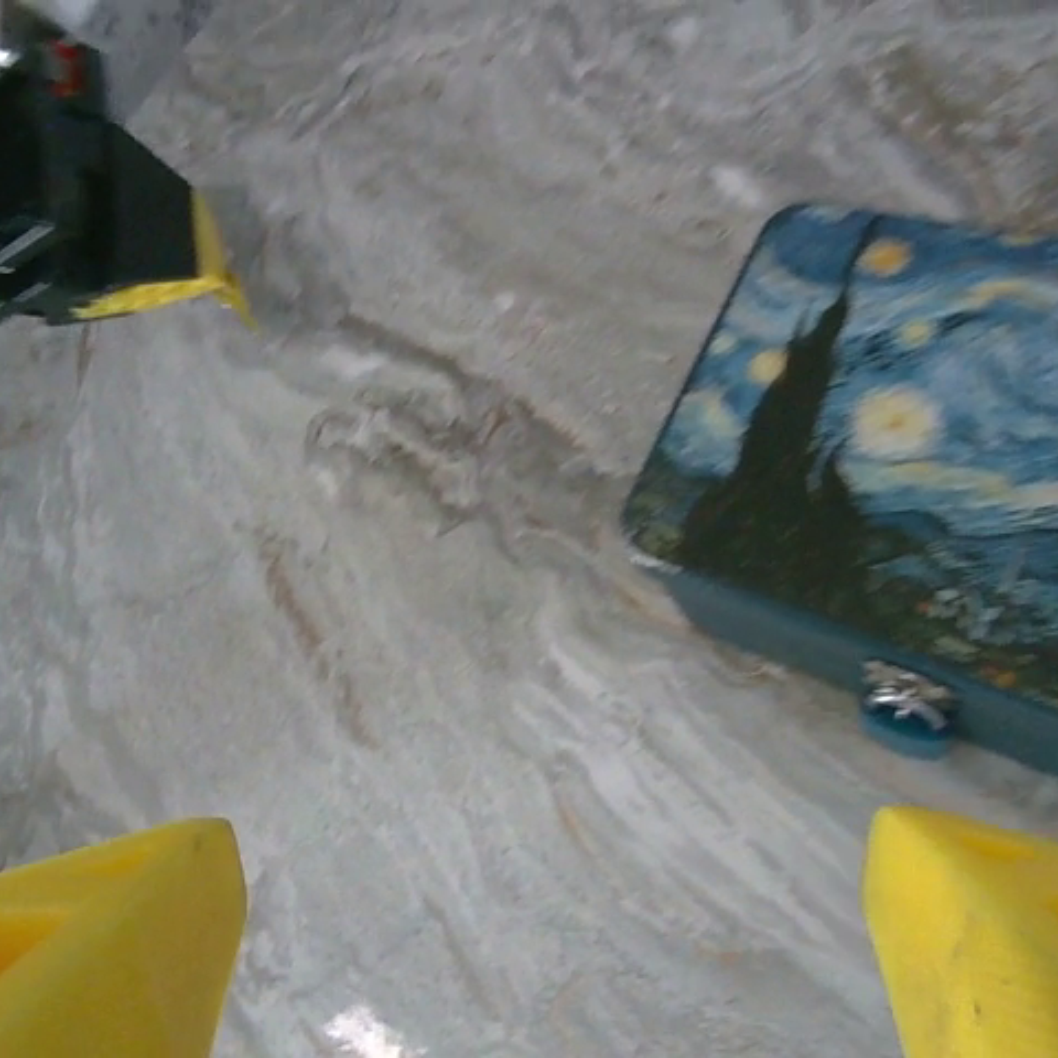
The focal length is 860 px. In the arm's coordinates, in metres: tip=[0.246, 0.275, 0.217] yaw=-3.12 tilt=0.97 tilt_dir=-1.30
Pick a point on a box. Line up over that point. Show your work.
Box: pixel (981, 508)
Going straight down, the gripper lands at: (781, 930)
Error right in the picture ≈ 0.072 m
Error up in the picture ≈ 0.090 m
Picture right, in the arm's axes = (cos(yaw), sin(yaw)) = (cos(-3.12), sin(-3.12)) = (-1.000, -0.022)
Picture up, in the arm's axes = (-sin(yaw), cos(yaw)) = (0.022, -1.000)
Move = error right * picture right + error up * picture up = 0.072 * (-1.000, -0.022) + 0.090 * (0.022, -1.000) = (-0.070, -0.092) m
New position = tip + move = (0.246, 0.275) + (-0.070, -0.092) = (0.176, 0.183) m
Distance to move = sqrt((-0.070)^2 + (-0.092)^2) = 0.116 m
Already lined up (within 0.02 m)? 0.116 >= 0.02, so no
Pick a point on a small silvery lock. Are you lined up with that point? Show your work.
Small silvery lock: pixel (909, 706)
Going straight down, the gripper lands at: (781, 930)
Error right in the picture ≈ 0.046 m
Error up in the picture ≈ 0.052 m
Picture right, in the arm's axes = (cos(yaw), sin(yaw)) = (cos(-3.12), sin(-3.12)) = (-1.000, -0.022)
Picture up, in the arm's axes = (-sin(yaw), cos(yaw)) = (0.022, -1.000)
Move = error right * picture right + error up * picture up = 0.046 * (-1.000, -0.022) + 0.052 * (0.022, -1.000) = (-0.045, -0.053) m
New position = tip + move = (0.246, 0.275) + (-0.045, -0.053) = (0.201, 0.222) m
Distance to move = sqrt((-0.045)^2 + (-0.053)^2) = 0.070 m
Lined up (within 0.02 m)? 0.070 >= 0.02, so no
